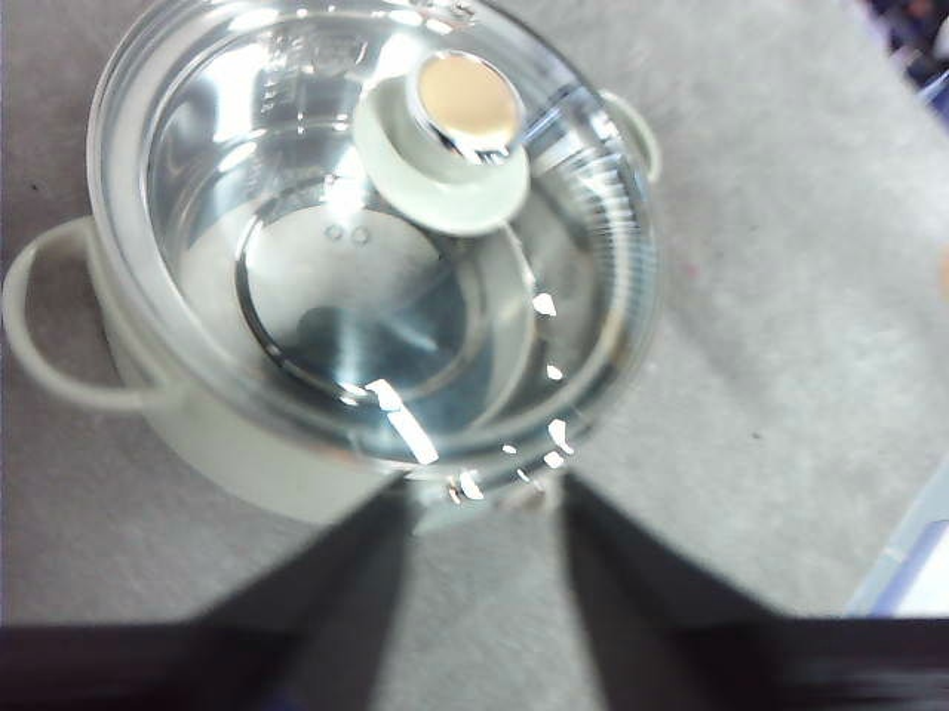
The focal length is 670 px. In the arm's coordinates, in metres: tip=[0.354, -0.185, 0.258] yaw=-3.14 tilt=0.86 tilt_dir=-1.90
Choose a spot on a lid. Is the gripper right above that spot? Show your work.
Lid: at (372, 222)
Where the gripper would land: (318, 604)
Offset right in the image ≈ 0.006 m
Offset up in the image ≈ 0.210 m
Image right, in the arm's axes = (cos(yaw), sin(yaw)) = (cos(-3.14), sin(-3.14)) = (-1.000, -0.002)
Image up, in the arm's axes = (-sin(yaw), cos(yaw)) = (0.002, -1.000)
Move = offset right × image right + offset up × image up = 0.006 × (-1.000, -0.002) + 0.210 × (0.002, -1.000) = (-0.006, -0.210) m
Goal = tip + move = (0.354, -0.185) + (-0.006, -0.210) = (0.348, -0.395) m
Distance to move = √((-0.006)² + (-0.210)²) = 0.210 m
Lined up (within 0.02 m)? 0.210 ≥ 0.02, so no
